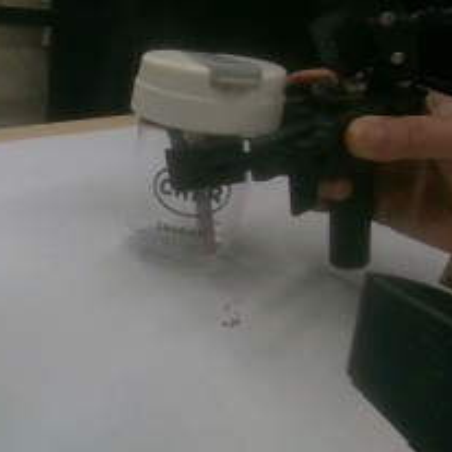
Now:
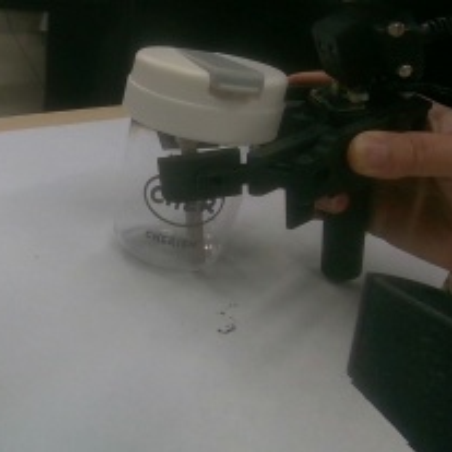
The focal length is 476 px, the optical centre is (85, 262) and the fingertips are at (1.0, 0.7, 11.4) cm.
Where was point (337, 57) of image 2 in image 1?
[334, 51]
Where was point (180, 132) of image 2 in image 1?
[185, 125]
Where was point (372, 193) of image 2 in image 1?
[375, 183]
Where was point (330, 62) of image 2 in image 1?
[329, 56]
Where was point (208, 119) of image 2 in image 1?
[210, 110]
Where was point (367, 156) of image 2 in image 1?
[364, 139]
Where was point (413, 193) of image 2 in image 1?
[414, 179]
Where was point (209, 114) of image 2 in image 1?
[211, 106]
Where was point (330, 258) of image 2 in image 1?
[338, 247]
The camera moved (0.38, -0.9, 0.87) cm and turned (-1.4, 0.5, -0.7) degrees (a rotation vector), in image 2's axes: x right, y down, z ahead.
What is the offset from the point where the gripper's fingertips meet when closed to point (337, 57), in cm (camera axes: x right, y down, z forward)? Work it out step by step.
In image 1: (334, 51)
Lens distortion: small, but the point shifts too little to triangulate reliably
Depth by eye ≈ 22.2 cm
Right of the camera ≈ 11.9 cm
Down from the camera ≈ -9.7 cm
Offset = (right, down, depth) - fingertips = (11.9, -9.7, 22.2) - (1.0, 0.7, 11.4) = (10.9, -10.4, 10.8) cm
Would the fingertips close on that exact spot? no
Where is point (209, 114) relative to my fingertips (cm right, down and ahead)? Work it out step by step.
In image 1: (211, 106)
Lens distortion: small, but the point shifts too little to triangulate reliably
Depth by eye ≈ 22.0 cm
Right of the camera = (x - centre x) * depth / focal length = (209 - 85) * 22.0 / 476 = 5.7 cm
Down from the camera = (y - centre y) * depth / focal length = (114 - 262) * 22.0 / 476 = -6.8 cm
Offset = (right, down, depth) - fingertips = (5.7, -6.8, 22.0) - (1.0, 0.7, 11.4) = (4.7, -7.5, 10.6) cm
Would the fingertips close on that exact spot? no
